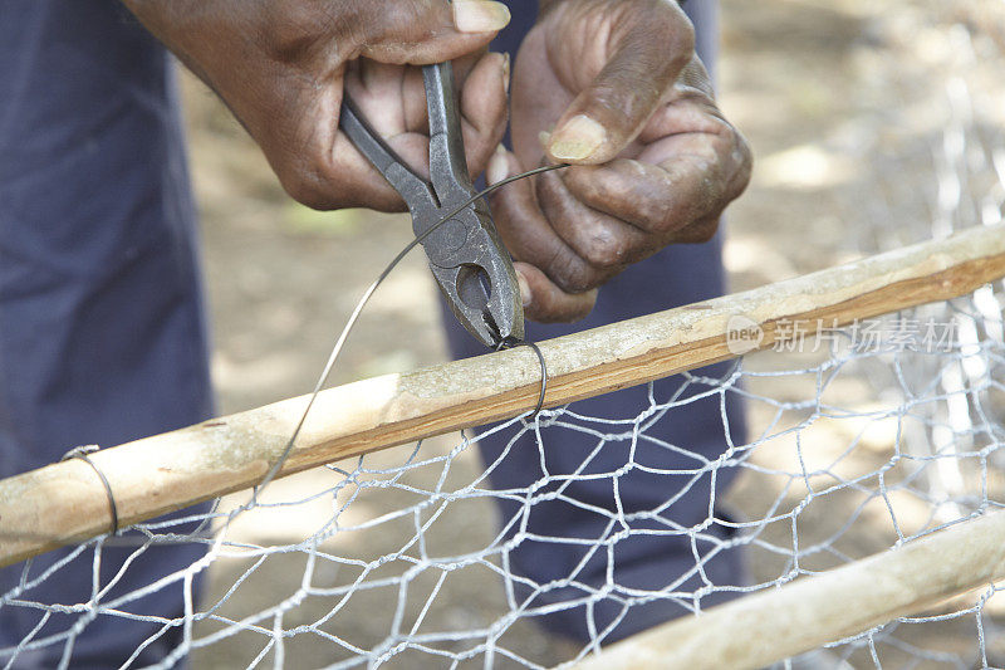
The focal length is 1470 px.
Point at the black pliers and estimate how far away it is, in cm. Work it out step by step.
Position in the image: (437, 199)
Edge pixels: (425, 68), (503, 342)
Size in pixels = √((503 - 425)² + (342 - 68)²) = 285 px
True size ≈ 12.5 cm
Depth = focal length · true size / size in pixels = 1470 · 12.5 / 285 = 64.5 cm
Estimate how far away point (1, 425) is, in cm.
84.0
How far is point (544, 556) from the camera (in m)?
0.90
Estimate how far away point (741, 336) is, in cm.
64.7
